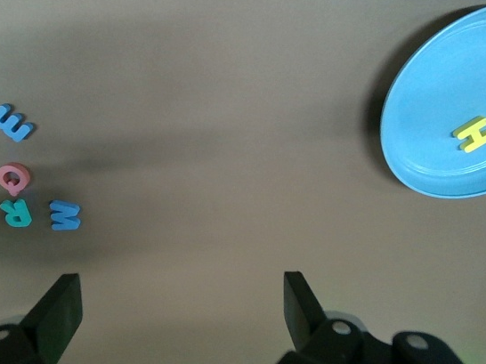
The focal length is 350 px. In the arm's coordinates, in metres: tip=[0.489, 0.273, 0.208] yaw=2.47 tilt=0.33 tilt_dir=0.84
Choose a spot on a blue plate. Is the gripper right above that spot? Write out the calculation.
Blue plate: pixel (438, 93)
Spot straight below the gripper: (196, 121)
Gap right in the image ≈ 0.240 m
Gap up in the image ≈ 0.030 m
Image right, in the arm's axes = (cos(yaw), sin(yaw)) = (cos(2.47), sin(2.47)) = (-0.783, 0.622)
Image up, in the arm's axes = (-sin(yaw), cos(yaw)) = (-0.622, -0.783)
Move = gap right × image right + gap up × image up = 0.240 × (-0.783, 0.622) + 0.030 × (-0.622, -0.783) = (-0.207, 0.126) m
Goal = tip + move = (0.489, 0.273) + (-0.207, 0.126) = (0.282, 0.399) m
Length of the move = √((-0.207)² + 0.126²) = 0.242 m
Lined up (within 0.02 m)? 0.242 ≥ 0.02, so no
